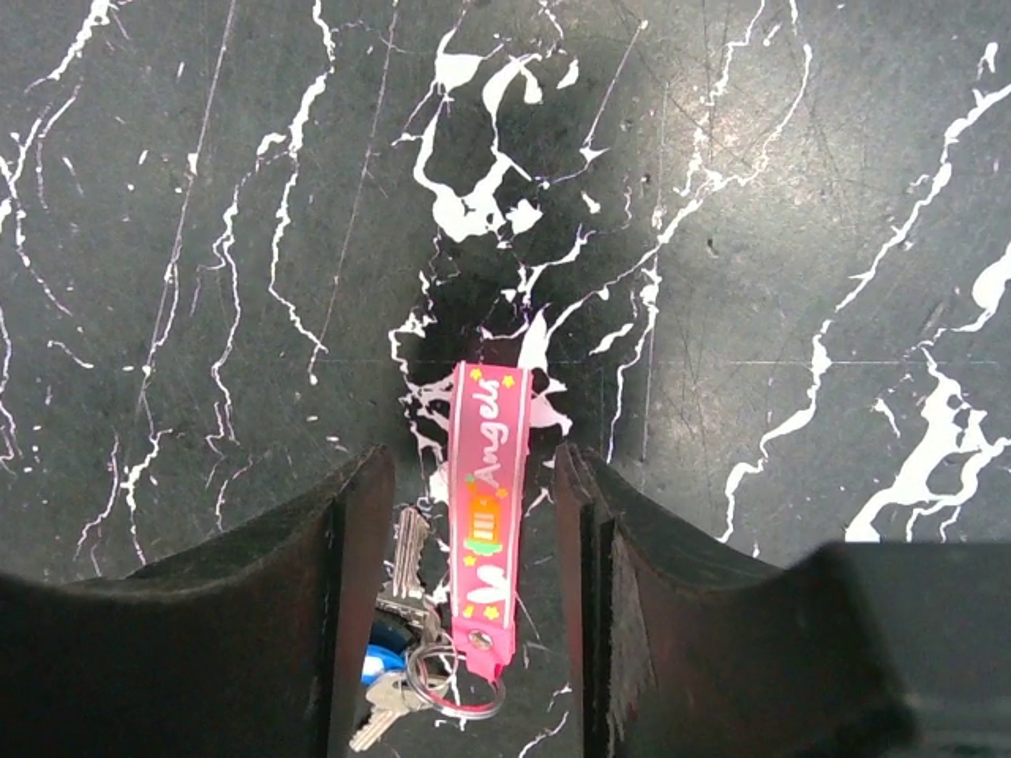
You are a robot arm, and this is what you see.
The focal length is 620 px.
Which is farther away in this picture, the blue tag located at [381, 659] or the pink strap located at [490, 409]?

The blue tag.

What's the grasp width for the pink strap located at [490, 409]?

1.7 cm.

